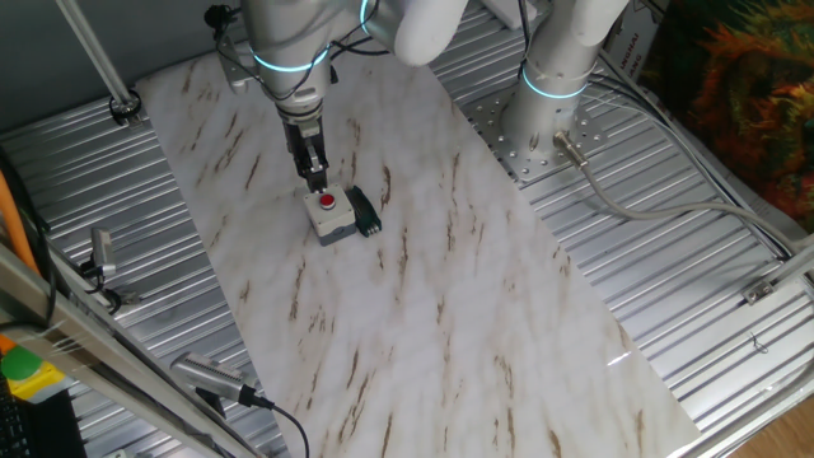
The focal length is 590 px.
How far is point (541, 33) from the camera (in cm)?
101.4
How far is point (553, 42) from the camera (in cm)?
99.5
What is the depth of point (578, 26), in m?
0.935
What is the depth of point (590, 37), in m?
0.966
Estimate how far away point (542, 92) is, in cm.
109.1
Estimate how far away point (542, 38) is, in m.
1.013
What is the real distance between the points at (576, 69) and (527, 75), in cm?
10.0
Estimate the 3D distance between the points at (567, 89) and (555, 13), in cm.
16.0
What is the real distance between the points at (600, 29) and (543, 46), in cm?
9.9
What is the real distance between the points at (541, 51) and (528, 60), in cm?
5.2
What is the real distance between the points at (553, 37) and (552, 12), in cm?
4.2
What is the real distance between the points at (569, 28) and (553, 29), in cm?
3.4
